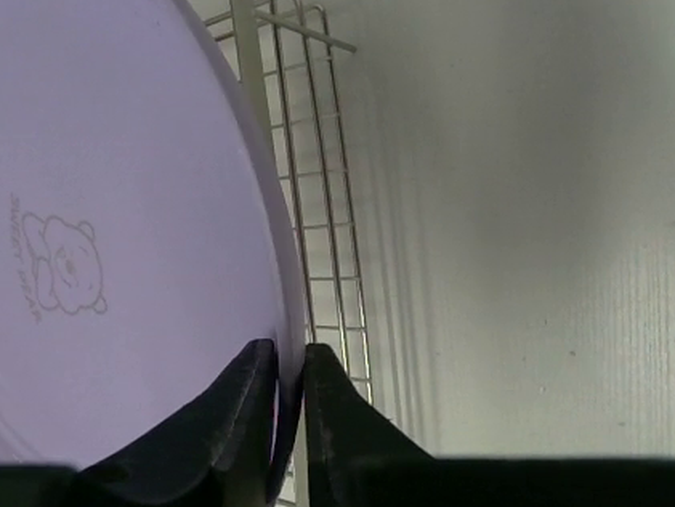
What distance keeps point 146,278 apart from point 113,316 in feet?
0.068

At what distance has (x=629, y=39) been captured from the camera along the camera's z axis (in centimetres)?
27.4

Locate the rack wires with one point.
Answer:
(324, 148)

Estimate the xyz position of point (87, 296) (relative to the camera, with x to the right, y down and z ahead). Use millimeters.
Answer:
(-74, 13, 183)

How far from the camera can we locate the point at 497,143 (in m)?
0.314

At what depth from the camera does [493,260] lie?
32.4cm

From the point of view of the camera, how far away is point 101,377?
0.617ft

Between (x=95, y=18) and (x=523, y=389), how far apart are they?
265mm

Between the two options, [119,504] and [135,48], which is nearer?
[119,504]

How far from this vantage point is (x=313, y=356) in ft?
0.425

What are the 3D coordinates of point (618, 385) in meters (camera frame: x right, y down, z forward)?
(0.132, 0.063, 0.296)

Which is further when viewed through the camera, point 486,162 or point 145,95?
point 486,162

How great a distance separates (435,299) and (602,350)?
89 millimetres

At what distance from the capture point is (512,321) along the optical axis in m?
0.323

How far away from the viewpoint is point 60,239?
7.17 inches

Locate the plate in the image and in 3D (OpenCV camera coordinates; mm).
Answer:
(50, 210), at (-84, -12, 180)

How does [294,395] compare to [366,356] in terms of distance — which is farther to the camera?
[366,356]

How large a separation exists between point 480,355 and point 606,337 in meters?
0.066

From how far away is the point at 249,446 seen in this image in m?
0.095
